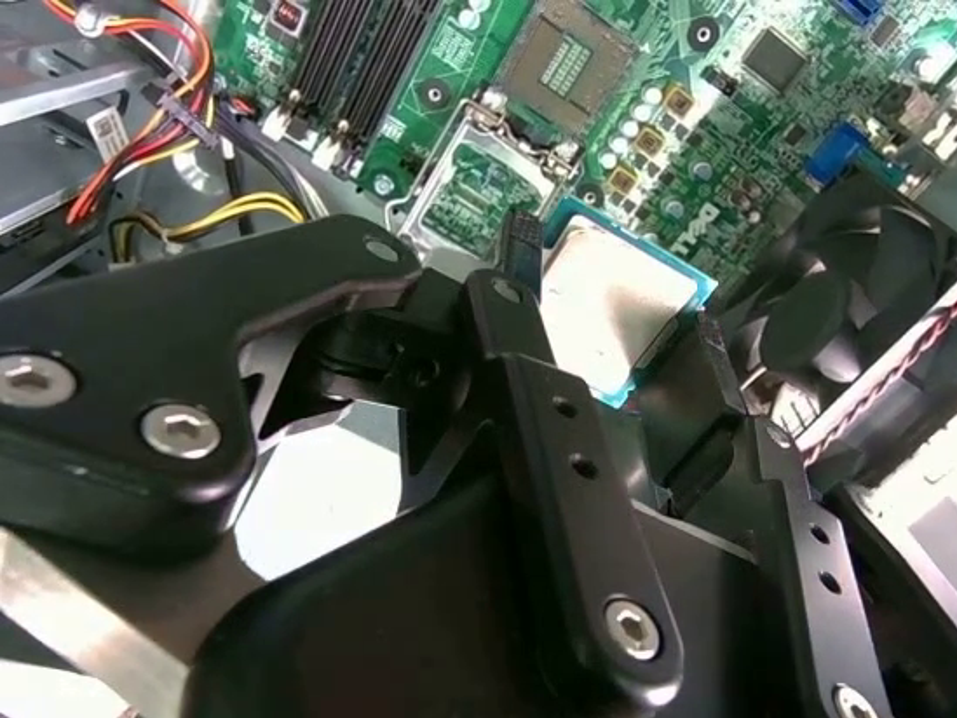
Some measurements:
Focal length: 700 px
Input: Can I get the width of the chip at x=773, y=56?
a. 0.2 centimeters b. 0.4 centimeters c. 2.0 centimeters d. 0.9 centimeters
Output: c
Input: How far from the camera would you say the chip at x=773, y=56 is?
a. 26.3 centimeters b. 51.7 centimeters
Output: a
